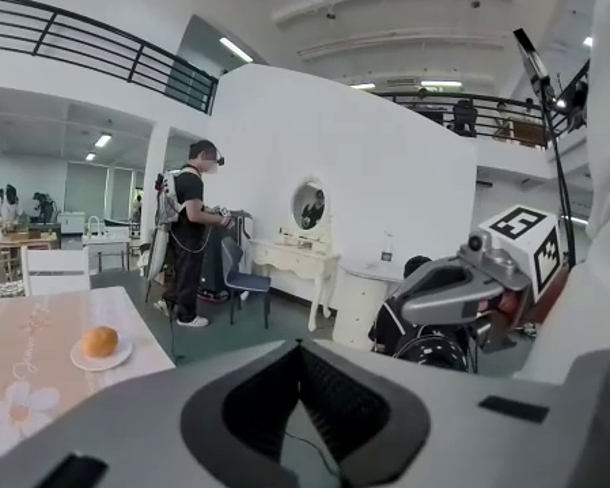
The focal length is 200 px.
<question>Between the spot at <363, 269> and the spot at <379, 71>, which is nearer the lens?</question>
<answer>The spot at <363, 269>.</answer>
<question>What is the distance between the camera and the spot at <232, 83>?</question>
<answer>3.01 m.</answer>
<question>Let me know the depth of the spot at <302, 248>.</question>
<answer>2.35 m.</answer>
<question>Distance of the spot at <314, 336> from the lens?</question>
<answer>1.89 m.</answer>
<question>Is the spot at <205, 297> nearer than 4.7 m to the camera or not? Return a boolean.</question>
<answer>True</answer>
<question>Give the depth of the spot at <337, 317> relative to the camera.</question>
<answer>1.80 m.</answer>
